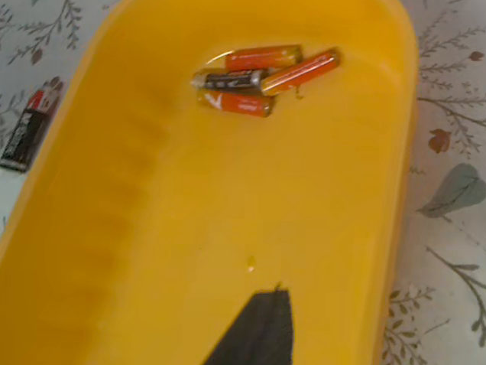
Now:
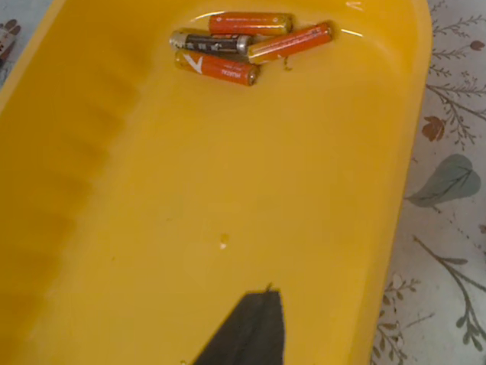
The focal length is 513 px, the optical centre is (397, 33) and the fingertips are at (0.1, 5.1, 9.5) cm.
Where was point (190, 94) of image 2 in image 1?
[213, 130]
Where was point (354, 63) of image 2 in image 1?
[359, 86]
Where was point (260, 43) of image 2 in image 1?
[272, 76]
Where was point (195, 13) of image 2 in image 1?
[212, 54]
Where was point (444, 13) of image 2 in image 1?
[443, 28]
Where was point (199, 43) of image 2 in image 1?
[217, 82]
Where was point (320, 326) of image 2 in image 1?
[332, 335]
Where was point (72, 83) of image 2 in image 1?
[107, 129]
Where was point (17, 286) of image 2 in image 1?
[73, 319]
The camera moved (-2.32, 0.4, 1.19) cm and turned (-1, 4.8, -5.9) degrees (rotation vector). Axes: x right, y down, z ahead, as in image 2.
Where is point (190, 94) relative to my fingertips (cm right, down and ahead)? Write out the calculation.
In image 1: (213, 130)
Lens distortion: small
Without the rotation = (213, 130) rotated by (1, -4.8, 5.9) degrees = (155, 102)
Parallax in x = 155 - 190 = -35 px
Pixels from centre = 155 - 397 = -242 px
Depth = (focal length * move right - pixels from centre * move ahead) / parallax = (513 * (-2.32) - (-242) * 1.19) / (-35) = (-1190.16 - (-287.98)) / (-35) = -902.18 / (-35) = 25.8 cm
Right of the camera: about -10.4 cm
Down from the camera: about 2.9 cm
Offset = (right, down, depth) - fingertips = (-10.4, 2.9, 25.8) - (0.1, 5.1, 9.5) = (-10.5, -2.2, 16.3) cm
If I closed now, would that point be between the fingertips? no
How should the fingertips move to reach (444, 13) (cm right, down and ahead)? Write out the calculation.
In image 1: (443, 28)
Lens distortion: small
Without the rotation = (443, 28) rotated by (1, -4.8, 5.9) degrees = (401, 22)
Parallax in x = 401 - 444 = -43 px
Pixels from centre = 401 - 397 = 4 px
Depth = (focal length * move right - pixels from centre * move ahead) / parallax = (513 * (-2.32) - 4 * 1.19) / (-43) = (-1190.16 - 4.76) / (-43) = -1194.92 / (-43) = 27.8 cm
Right of the camera = (x - centre x) * depth / focal length = (444 - 397) * 27.8 / 513 = 2.5 cm
Down from the camera = (y - centre y) * depth / focal length = (13 - 33) * 27.8 / 513 = -1.1 cm
Offset = (right, down, depth) - fingertips = (2.5, -1.1, 27.8) - (0.1, 5.1, 9.5) = (2.4, -6.2, 18.3) cm
If I closed now, would that point be between the fingertips? no
